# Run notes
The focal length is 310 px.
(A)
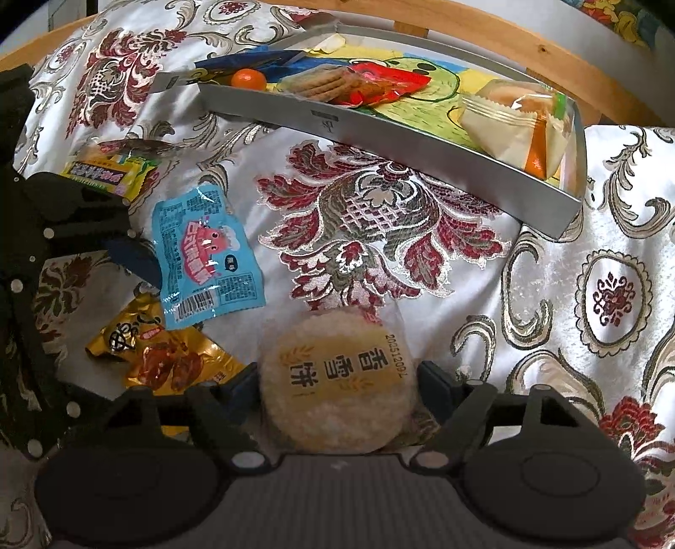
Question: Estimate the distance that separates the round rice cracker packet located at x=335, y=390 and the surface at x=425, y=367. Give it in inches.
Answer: 1.5 inches

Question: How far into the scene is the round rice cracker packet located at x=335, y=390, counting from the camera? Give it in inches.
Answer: 4.8 inches

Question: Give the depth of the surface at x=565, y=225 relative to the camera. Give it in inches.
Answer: 6.1 inches

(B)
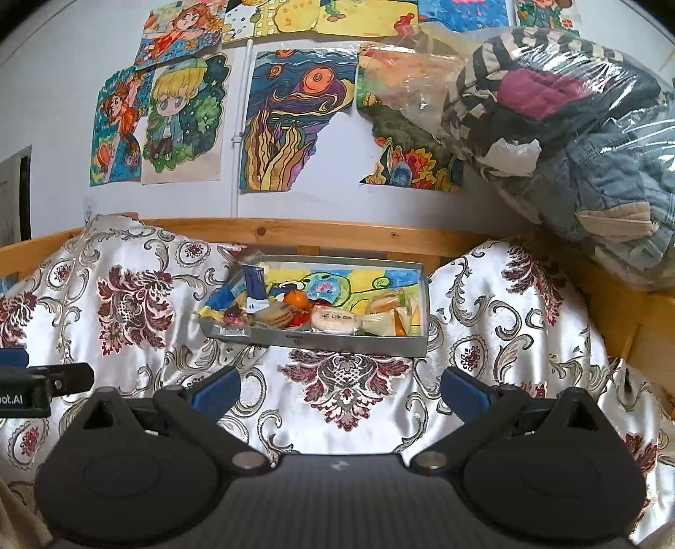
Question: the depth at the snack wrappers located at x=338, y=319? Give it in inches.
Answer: 17.9 inches

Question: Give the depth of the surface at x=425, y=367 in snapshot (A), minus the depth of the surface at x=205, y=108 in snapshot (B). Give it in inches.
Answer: -20.1 inches

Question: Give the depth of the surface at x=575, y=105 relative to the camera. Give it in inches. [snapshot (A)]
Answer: 9.1 inches

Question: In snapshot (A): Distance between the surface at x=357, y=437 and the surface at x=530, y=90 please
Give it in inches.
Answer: 7.7 inches

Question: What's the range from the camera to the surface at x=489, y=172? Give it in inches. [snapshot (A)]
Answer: 6.3 inches

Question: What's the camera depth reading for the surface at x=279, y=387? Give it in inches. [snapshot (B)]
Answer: 14.6 inches

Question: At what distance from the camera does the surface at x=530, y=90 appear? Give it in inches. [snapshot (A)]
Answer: 4.8 inches

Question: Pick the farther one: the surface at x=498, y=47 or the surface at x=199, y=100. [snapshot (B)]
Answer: The surface at x=199, y=100

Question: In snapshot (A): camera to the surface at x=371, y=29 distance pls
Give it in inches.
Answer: 12.5 inches

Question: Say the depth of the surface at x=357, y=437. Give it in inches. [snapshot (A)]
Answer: 4.4 inches

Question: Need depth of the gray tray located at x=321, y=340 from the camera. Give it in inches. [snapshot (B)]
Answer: 16.6 inches

